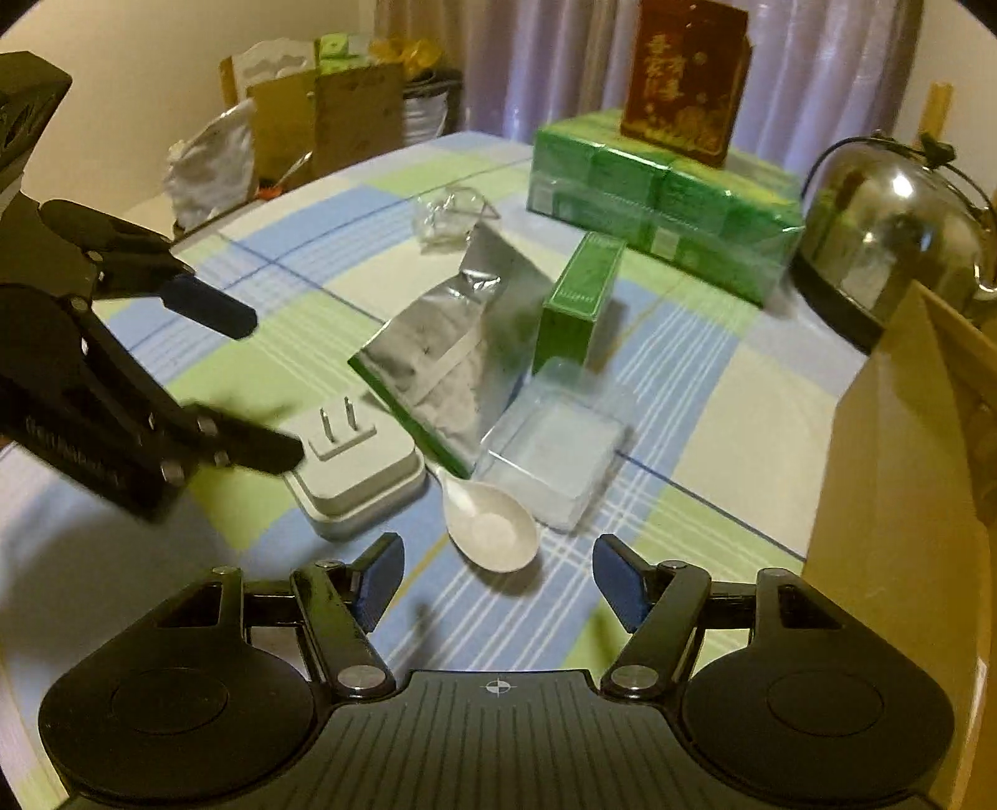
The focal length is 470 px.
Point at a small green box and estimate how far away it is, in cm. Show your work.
Pixel: (582, 299)
Edges: (549, 296), (600, 315)
Size in pixels = sqrt((600 - 549)^2 + (315 - 296)^2) = 54 px
Actual size: about 3.0 cm
Distance from the camera = focal length * actual size / size in pixels = 470 * 3.0 / 54 = 26.1 cm
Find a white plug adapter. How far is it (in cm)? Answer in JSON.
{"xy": [354, 461], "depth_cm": 20.3}
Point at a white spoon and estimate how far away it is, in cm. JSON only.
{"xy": [491, 530], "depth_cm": 20.9}
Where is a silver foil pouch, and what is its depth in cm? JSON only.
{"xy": [449, 368], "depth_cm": 23.3}
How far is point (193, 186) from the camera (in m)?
0.84
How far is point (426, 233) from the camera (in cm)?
38.6
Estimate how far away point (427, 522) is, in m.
0.22
